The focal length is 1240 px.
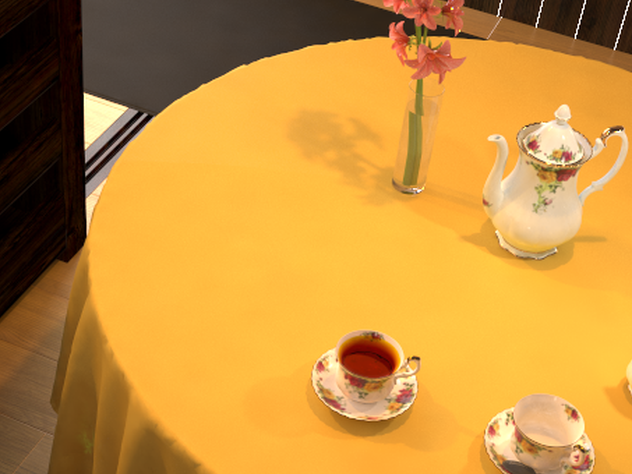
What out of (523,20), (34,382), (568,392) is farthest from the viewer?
(523,20)

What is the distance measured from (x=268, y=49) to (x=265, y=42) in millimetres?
40

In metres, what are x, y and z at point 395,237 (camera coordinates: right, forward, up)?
(0.12, 1.93, 0.00)

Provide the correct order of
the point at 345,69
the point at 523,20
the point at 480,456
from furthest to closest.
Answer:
the point at 523,20 → the point at 345,69 → the point at 480,456

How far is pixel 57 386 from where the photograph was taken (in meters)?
2.04

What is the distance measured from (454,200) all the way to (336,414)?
53 centimetres

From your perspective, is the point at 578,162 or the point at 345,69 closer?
the point at 578,162

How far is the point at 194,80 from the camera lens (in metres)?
3.49

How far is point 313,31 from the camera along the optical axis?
377 centimetres

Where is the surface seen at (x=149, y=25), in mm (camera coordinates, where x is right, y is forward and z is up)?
(-495, 3699, 629)

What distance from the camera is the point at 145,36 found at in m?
3.65

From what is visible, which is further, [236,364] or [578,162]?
[578,162]

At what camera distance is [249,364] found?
168 centimetres

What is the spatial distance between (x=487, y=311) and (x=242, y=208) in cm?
42

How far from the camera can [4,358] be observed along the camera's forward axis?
259 cm

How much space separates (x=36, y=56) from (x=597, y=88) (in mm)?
1077

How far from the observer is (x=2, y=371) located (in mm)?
2558

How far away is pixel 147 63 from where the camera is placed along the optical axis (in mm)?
3537

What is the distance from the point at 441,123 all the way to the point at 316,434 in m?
0.78

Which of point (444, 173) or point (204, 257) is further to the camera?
point (444, 173)

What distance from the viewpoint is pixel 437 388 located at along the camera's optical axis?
5.52 ft

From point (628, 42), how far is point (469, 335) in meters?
2.32

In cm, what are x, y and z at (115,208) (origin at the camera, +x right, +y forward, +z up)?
(-31, 191, 4)
